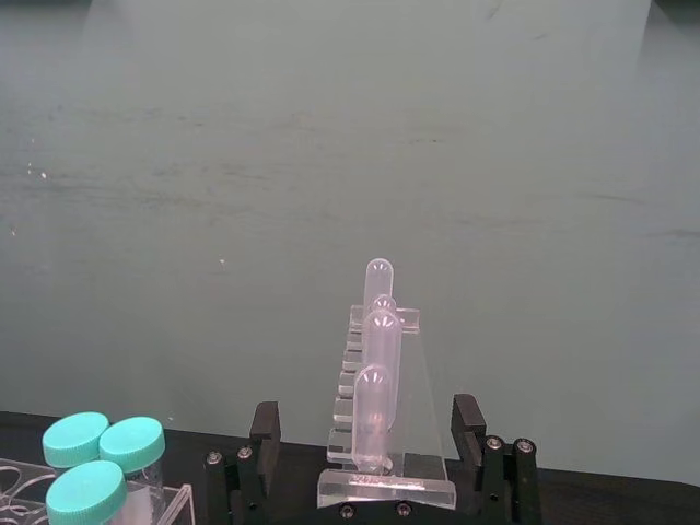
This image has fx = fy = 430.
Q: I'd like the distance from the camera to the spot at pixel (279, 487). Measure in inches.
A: 14.6
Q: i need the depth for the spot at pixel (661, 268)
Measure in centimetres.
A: 66.1
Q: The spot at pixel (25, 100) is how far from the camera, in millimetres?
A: 713
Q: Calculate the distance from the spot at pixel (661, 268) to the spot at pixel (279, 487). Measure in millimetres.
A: 644
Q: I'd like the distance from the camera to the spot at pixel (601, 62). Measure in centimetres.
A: 60.0
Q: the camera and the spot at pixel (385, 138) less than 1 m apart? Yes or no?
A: yes
